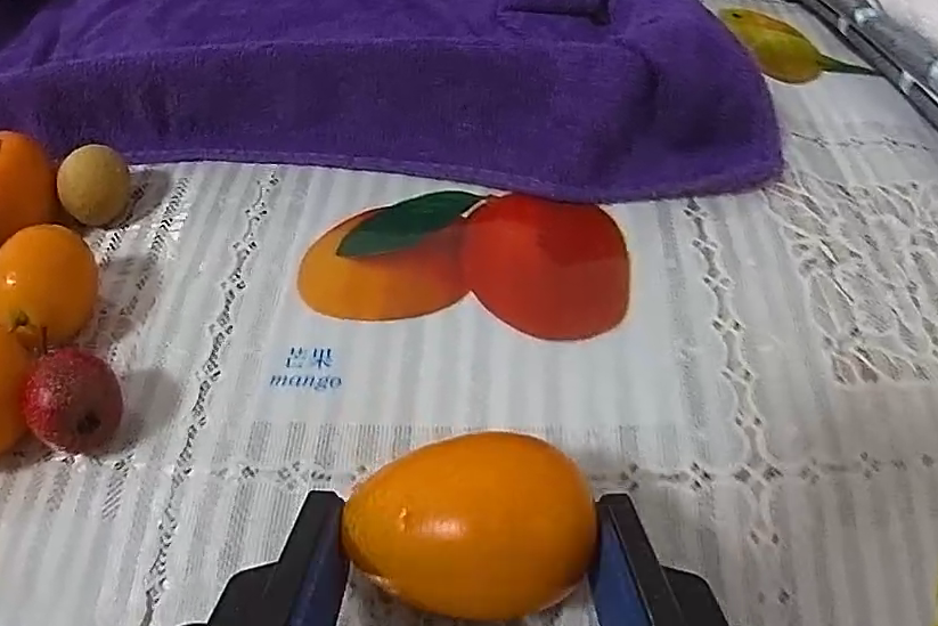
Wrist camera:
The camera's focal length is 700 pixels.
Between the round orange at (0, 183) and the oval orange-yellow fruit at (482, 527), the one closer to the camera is the oval orange-yellow fruit.
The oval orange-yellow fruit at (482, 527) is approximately 4 centimetres in width.
